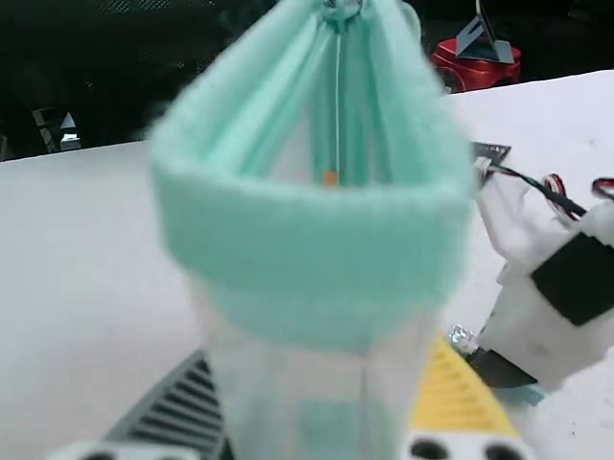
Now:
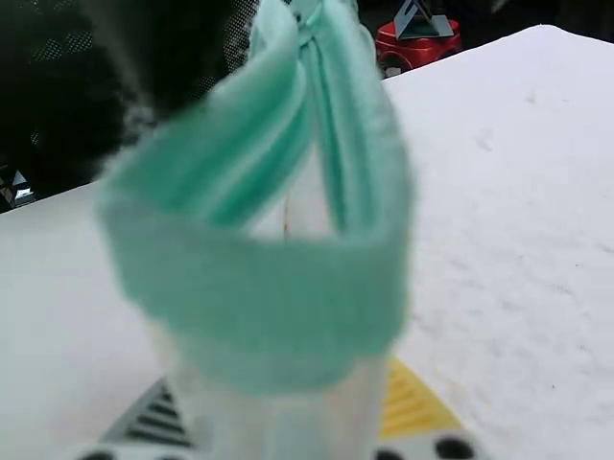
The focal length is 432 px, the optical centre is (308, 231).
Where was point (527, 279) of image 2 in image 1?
hidden
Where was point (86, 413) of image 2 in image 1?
[101, 357]
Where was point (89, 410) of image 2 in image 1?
[104, 354]
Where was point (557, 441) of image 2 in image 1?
out of view
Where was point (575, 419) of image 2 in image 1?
out of view
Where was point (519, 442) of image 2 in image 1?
out of view
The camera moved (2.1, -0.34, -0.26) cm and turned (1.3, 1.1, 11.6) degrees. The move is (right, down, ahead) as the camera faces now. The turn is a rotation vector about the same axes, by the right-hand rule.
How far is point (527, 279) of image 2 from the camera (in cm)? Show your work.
Same point in image 1: hidden, so can't triangulate
Depth by eye ~ 29.0 cm
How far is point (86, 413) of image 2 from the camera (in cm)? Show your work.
Same point in image 1: (101, 357)
Lens distortion: small
Without the rotation = (101, 357) rotated by (-1.3, -1.1, -11.6) degrees = (120, 410)
Disparity in x = 120 - 86 = 34 px
Pixels from centre = 120 - 308 = -188 px
Depth = (focal length * move right - pixels from centre * move ahead) / disparity = (432 * 2.1 - (-188) * (-0.26)) / 34 = (907.2 - 48.88) / 34 = 858.32 / 34 = 25.2 cm
